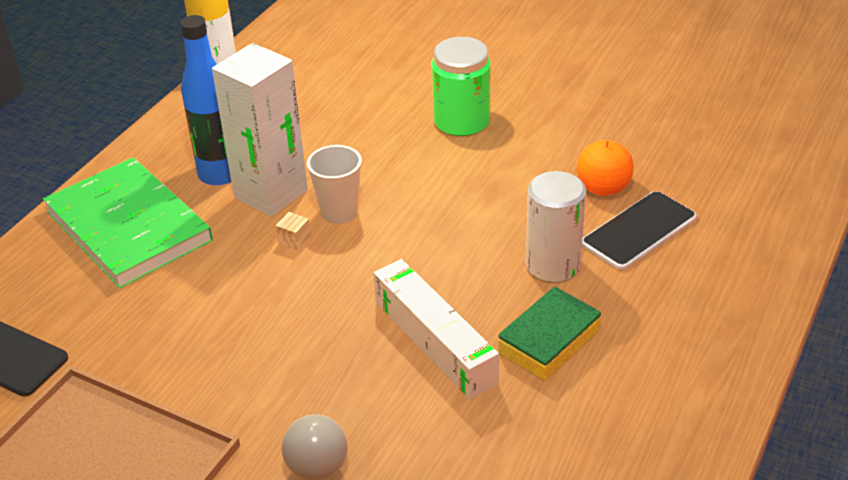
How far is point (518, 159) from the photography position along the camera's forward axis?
5.282ft

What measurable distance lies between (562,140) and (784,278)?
0.37m

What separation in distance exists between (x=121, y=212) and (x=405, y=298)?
16.29 inches

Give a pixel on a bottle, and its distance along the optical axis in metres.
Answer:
[203, 104], 1.503 metres

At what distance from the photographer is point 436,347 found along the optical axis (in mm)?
1309

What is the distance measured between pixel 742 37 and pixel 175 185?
879 mm

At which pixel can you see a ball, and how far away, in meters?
(314,447), 1.173 meters

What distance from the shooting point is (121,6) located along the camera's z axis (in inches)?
146.25

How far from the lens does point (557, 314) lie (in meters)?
1.34

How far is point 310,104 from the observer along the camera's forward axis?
172.3 centimetres

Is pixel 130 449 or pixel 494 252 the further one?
pixel 494 252

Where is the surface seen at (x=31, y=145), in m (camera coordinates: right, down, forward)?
(-1.040, -0.250, 3.175)

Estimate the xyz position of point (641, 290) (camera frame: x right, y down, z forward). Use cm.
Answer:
(25.6, 5.9, 141.1)

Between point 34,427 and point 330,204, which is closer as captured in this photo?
point 34,427

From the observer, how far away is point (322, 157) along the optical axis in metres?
1.51

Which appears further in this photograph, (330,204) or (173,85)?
(173,85)

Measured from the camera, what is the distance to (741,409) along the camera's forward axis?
49.96 inches

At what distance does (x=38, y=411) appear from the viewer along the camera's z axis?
4.245 feet

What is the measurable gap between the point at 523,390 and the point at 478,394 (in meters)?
0.05
